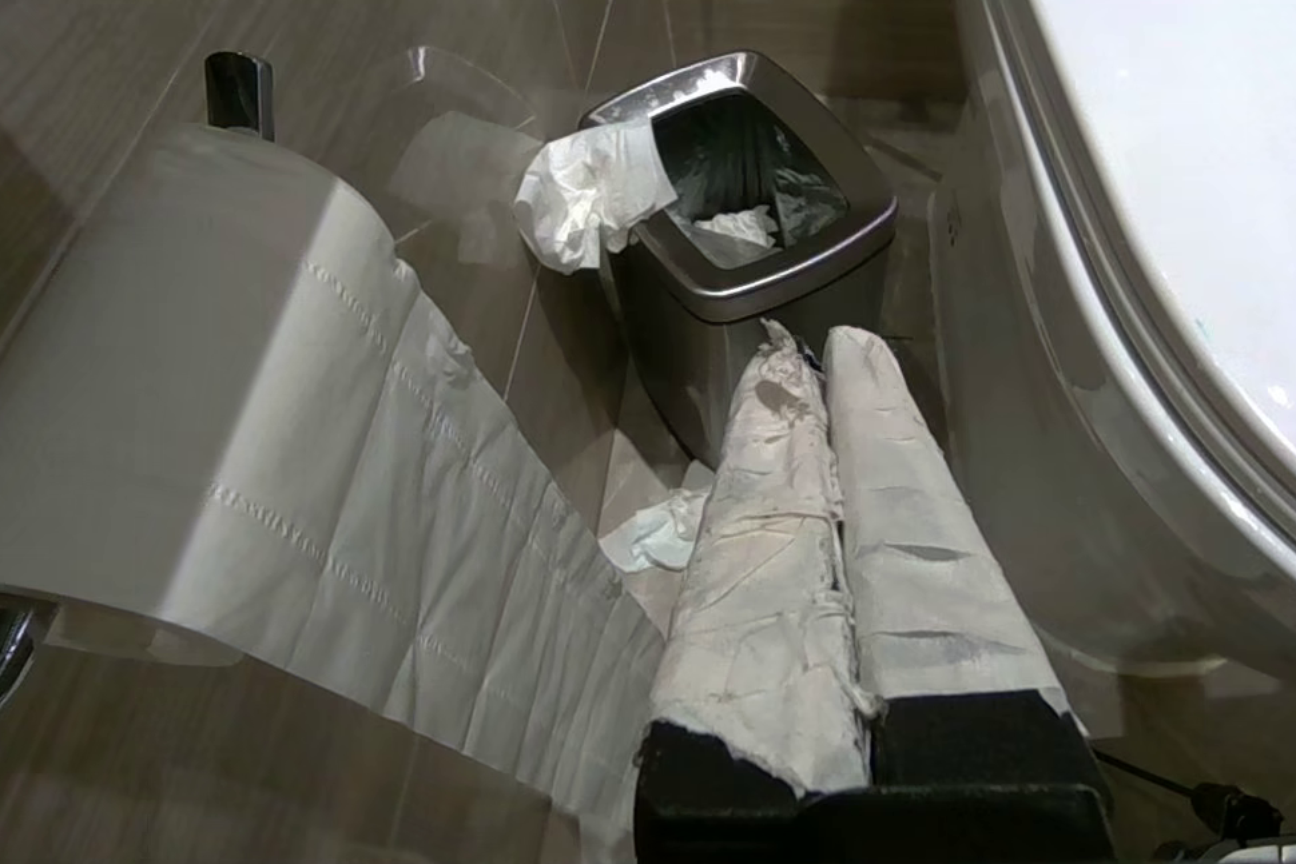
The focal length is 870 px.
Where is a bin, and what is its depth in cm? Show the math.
Location: (754, 143)
Edge pixels: (616, 314), (855, 139)
Apparent span = √((855 - 616)² + (314 - 139)²) = 296 px
Actual span ≈ 22.3 cm
Depth = focal length × actual span / apparent span = 870 × 22.3 / 296 = 65.5 cm
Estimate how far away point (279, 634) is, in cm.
17.7
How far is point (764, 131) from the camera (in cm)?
68.1
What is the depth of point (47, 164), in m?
0.217
